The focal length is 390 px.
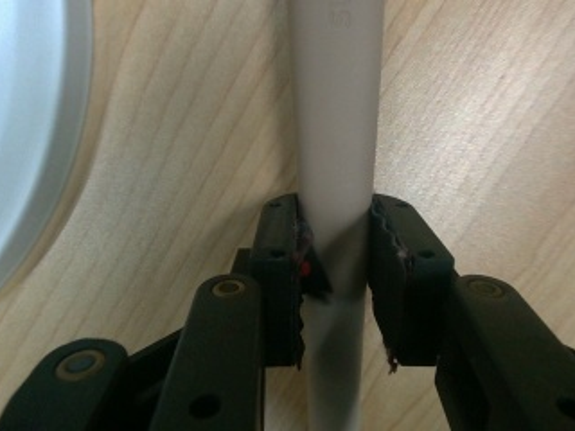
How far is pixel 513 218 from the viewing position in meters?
0.11

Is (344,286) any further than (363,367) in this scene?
No

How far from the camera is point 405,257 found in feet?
0.23

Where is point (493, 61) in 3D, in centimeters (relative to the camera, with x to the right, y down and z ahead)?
(5.5, -4.1, 10.1)

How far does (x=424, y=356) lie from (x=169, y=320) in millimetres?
72

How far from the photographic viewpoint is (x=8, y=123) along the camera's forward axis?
0.10 m

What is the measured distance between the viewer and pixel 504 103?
0.10 m

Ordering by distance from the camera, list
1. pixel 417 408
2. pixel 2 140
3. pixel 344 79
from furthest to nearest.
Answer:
pixel 417 408, pixel 2 140, pixel 344 79

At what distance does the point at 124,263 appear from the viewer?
111mm

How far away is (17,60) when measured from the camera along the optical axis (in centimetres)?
9.3

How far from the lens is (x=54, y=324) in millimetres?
114

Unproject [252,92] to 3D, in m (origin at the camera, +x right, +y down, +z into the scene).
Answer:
(-0.009, -0.033, 0.103)

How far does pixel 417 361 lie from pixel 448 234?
0.04m

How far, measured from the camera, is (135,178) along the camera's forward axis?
0.351ft

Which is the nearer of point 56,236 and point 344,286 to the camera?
point 344,286

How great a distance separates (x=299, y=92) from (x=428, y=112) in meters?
0.04

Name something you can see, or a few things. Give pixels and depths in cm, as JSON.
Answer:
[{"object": "pale utensil handle", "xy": [335, 117], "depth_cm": 7.6}]

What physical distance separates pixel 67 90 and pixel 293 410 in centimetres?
10.5
